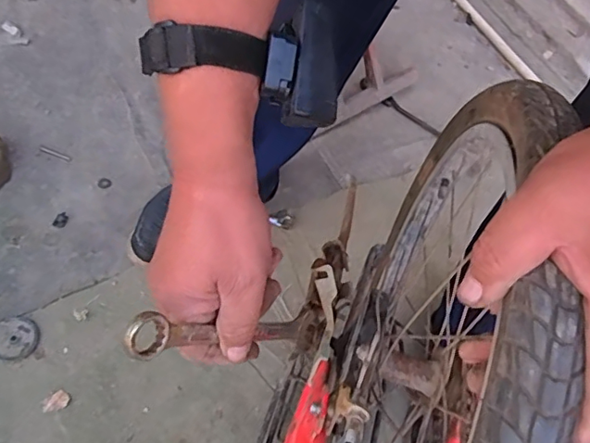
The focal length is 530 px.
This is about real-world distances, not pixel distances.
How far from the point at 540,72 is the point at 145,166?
0.912m

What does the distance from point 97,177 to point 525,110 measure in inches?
27.97

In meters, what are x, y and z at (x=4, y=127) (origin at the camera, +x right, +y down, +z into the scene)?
(-0.473, -0.153, 0.868)

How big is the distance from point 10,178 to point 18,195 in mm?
30

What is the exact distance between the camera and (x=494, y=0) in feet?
4.120

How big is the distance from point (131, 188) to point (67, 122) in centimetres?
17.1

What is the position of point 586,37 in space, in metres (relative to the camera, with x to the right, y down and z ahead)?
(0.670, -0.422, 1.224)

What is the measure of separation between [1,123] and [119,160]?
19.7 cm

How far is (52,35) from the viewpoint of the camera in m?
1.023

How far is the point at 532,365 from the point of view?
0.216 metres

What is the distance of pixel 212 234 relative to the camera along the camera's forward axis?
304 mm

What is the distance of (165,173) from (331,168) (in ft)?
0.958

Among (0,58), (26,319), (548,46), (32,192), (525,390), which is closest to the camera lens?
(525,390)

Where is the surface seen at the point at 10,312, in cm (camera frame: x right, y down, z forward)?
(-38.3, 12.3, 71.8)

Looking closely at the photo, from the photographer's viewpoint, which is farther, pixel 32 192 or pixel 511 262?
pixel 32 192

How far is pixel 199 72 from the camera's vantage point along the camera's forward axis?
0.287m

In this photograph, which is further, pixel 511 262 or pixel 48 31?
pixel 48 31

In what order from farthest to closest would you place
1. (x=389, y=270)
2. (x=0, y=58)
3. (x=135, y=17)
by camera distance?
1. (x=135, y=17)
2. (x=0, y=58)
3. (x=389, y=270)

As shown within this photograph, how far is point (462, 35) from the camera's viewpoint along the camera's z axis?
121.7 cm

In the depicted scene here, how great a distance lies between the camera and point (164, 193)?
2.733ft

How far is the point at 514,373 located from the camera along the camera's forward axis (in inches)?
8.60

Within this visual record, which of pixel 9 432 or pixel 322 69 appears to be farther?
pixel 9 432

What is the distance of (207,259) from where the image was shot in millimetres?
305
